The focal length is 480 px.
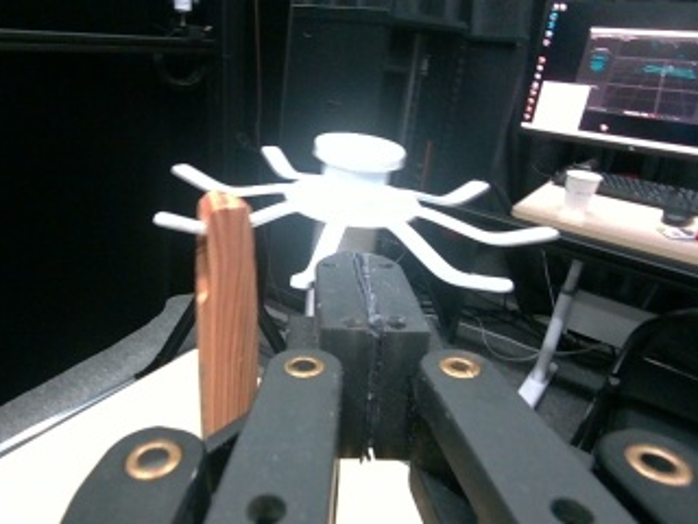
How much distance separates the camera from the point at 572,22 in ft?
4.354

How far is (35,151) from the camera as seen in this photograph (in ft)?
3.680

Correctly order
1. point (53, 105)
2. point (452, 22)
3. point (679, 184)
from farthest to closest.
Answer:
point (452, 22), point (679, 184), point (53, 105)

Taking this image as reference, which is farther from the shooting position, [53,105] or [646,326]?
[53,105]

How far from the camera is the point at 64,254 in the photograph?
1277mm

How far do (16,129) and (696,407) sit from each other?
5.319ft

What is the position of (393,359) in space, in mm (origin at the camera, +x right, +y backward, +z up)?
(7, -80, -16)

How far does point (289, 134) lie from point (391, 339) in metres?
1.556

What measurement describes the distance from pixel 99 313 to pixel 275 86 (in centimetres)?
93.1

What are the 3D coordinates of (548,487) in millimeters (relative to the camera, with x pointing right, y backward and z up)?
(20, -49, -23)

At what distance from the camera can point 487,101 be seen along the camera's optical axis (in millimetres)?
1724

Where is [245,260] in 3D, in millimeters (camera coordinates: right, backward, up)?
(-30, -136, 0)

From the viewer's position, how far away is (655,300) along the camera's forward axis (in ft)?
5.295

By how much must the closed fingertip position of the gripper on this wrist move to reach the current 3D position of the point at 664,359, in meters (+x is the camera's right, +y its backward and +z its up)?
(0.552, -0.763, -0.165)

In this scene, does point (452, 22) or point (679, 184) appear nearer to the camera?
point (679, 184)

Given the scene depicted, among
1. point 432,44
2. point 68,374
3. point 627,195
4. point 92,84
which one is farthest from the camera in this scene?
point 432,44

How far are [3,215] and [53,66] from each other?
0.384 m

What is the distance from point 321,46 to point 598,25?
0.750 metres

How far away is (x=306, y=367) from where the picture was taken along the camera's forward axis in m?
0.070

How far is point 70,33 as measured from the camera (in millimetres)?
1055

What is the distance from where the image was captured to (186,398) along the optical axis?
632 mm

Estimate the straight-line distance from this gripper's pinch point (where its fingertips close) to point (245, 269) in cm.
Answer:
3.9

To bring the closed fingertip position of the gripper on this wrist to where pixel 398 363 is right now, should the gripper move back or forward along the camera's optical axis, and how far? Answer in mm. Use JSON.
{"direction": "back", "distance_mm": 33}

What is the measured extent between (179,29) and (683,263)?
1.380m

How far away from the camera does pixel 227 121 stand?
1441 millimetres

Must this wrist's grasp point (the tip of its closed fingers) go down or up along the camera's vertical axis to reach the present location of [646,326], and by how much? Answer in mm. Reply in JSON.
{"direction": "down", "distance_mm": 104}
